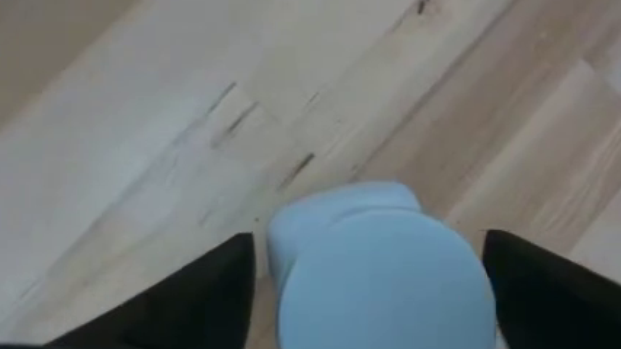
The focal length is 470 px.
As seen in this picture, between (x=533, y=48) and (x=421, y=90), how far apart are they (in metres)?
0.048

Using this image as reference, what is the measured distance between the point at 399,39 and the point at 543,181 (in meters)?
0.075

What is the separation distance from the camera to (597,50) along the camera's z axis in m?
0.177

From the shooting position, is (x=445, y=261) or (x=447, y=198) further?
(x=447, y=198)

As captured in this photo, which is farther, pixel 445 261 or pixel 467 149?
pixel 467 149

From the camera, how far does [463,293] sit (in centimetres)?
8.2

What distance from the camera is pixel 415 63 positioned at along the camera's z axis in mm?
171

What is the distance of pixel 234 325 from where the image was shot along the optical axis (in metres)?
0.090

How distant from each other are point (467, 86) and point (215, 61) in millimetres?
92

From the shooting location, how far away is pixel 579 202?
172 millimetres

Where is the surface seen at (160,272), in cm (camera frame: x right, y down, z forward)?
(-5.0, 3.3, 15.9)

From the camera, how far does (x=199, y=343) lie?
7.4 centimetres

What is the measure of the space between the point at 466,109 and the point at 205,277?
0.408 ft

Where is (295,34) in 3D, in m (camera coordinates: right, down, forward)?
(-0.005, -0.050, 0.169)

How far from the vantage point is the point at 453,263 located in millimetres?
82

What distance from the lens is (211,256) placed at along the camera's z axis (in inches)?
3.61

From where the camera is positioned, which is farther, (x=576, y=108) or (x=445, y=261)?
(x=576, y=108)

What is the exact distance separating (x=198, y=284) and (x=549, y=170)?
144 mm

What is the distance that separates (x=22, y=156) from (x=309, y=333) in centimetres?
12.9

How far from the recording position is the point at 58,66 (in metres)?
0.162

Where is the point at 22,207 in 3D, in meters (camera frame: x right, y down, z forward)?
(-0.095, 0.011, 0.158)
